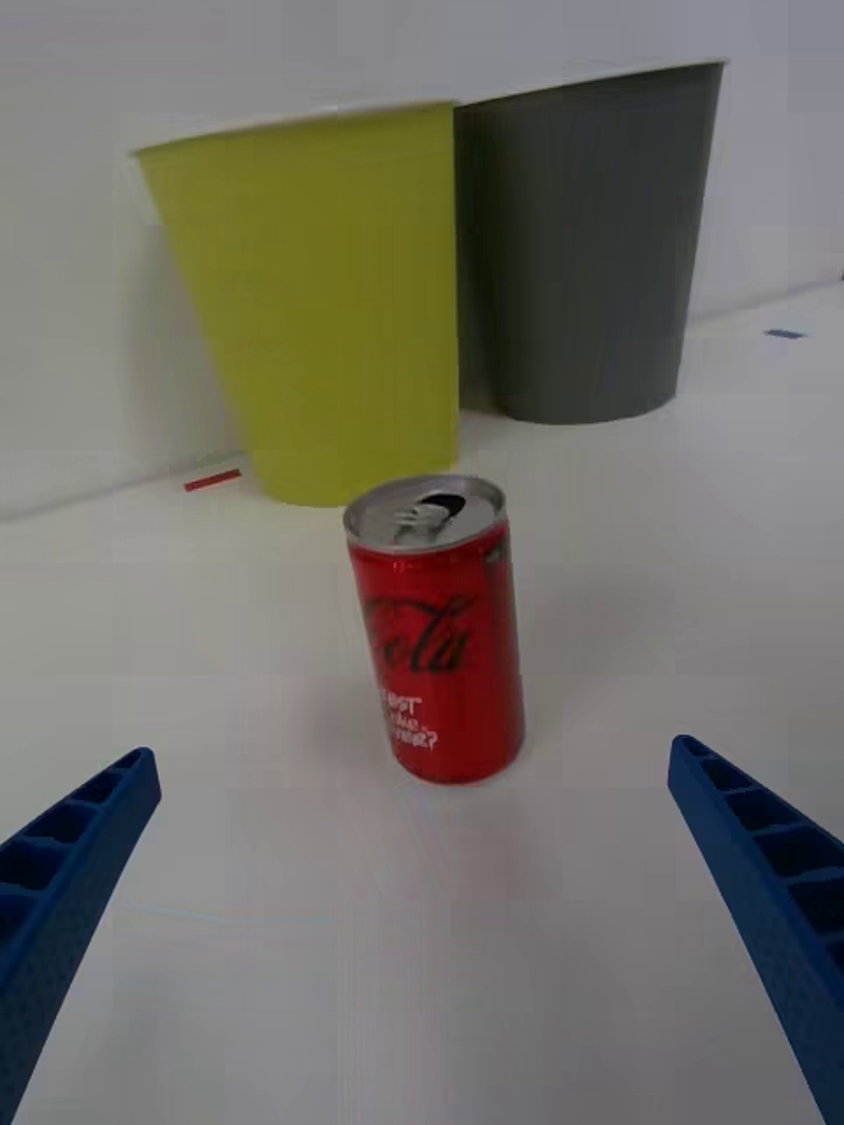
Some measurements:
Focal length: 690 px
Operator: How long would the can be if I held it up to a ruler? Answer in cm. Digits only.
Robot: 11.1
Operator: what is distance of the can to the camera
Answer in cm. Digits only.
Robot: 21.5
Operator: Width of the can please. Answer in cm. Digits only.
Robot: 5.0
